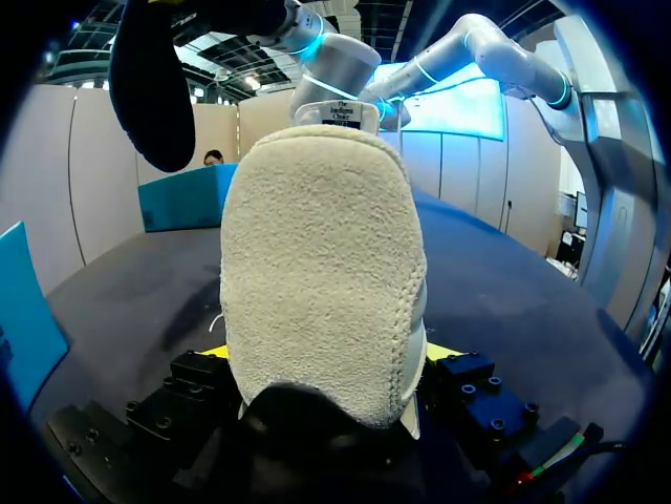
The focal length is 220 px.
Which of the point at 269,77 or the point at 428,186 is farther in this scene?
the point at 269,77

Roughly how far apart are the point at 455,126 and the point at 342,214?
1.791 m

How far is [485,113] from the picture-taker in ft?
3.544

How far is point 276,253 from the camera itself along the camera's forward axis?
0.055 m

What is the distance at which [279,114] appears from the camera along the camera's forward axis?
217.5cm

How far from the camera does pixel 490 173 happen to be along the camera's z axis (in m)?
1.773

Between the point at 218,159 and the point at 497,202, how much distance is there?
2.887 metres

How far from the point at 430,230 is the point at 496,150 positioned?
2.226 meters

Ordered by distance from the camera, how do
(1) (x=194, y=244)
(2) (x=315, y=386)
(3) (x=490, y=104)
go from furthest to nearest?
(3) (x=490, y=104)
(1) (x=194, y=244)
(2) (x=315, y=386)

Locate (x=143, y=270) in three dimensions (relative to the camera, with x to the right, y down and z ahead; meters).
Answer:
(-0.299, 0.020, 0.253)

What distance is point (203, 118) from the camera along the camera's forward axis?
1911mm

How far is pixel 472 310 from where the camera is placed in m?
0.172

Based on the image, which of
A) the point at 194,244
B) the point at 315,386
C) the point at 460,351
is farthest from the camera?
the point at 194,244

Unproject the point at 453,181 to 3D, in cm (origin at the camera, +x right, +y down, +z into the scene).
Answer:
(120.0, -76.1, 189.3)

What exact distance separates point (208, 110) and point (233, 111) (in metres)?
0.407

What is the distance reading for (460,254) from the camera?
0.951 feet

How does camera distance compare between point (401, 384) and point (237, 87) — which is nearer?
point (401, 384)

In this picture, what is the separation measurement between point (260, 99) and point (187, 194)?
2569 mm

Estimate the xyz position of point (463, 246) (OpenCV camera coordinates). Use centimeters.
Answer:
(21.5, -1.8, 32.1)

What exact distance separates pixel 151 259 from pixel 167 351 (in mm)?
259

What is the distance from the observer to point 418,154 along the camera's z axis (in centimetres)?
192.9

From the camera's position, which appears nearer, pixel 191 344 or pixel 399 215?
pixel 399 215

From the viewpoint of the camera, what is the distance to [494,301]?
0.178 metres
